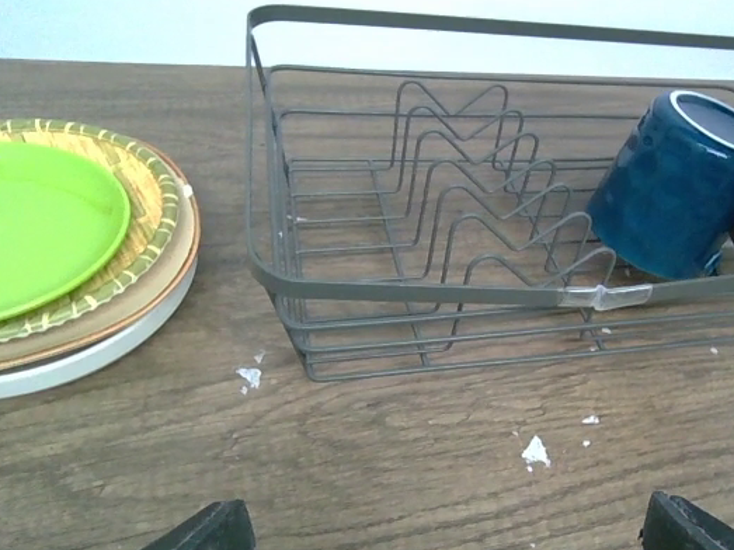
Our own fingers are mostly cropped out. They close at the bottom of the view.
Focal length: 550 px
> I'm the arm. In my wrist camera, how far is the dark blue mug above or below where I'm pointing?
A. up: 3 cm
B. down: 3 cm
A
> how far is the dark blue mug off the gripper centerline, left or right?
A. left: 13 cm
B. right: 13 cm
B
> Tell me how to nudge the arm so it's aiming right at the green plate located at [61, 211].
A. left: 22 cm, up: 0 cm
B. right: 22 cm, up: 0 cm
A
> How much more forward travel do the fingers need to be level with the green plate?
A. 24 cm
B. 38 cm
A
> Is the dish rack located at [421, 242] at a distance of less than 40 cm from the tips of the gripper fingers?
A. No
B. Yes
B
